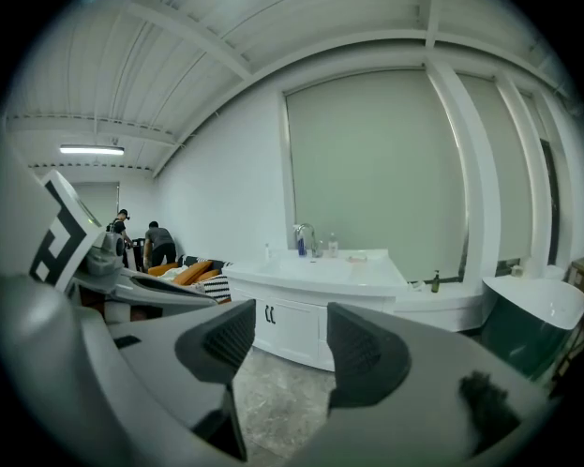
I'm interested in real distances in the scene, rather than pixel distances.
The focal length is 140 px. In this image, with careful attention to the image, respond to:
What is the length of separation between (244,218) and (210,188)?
0.78m

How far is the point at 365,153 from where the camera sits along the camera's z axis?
1025 mm

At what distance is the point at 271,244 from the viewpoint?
50.80 inches

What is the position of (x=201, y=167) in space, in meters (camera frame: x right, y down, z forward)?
(-1.366, -0.994, 1.789)

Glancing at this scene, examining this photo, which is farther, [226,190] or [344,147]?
[226,190]

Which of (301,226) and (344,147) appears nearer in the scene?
(301,226)

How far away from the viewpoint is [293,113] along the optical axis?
49.46 inches

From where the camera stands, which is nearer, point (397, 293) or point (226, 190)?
point (397, 293)

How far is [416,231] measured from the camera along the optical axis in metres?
0.91

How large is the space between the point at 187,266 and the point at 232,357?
2.58 m

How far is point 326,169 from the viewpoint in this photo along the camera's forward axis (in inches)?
46.39

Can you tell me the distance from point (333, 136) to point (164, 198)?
3.74m

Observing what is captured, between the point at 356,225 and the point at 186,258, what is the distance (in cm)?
261.3

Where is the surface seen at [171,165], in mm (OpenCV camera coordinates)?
(-2748, -1544, 2432)

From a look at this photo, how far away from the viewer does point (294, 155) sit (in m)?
1.30

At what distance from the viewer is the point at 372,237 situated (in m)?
1.07

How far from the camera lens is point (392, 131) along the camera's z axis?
0.90 metres

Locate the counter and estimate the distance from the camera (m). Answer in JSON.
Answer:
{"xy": [357, 258], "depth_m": 0.875}
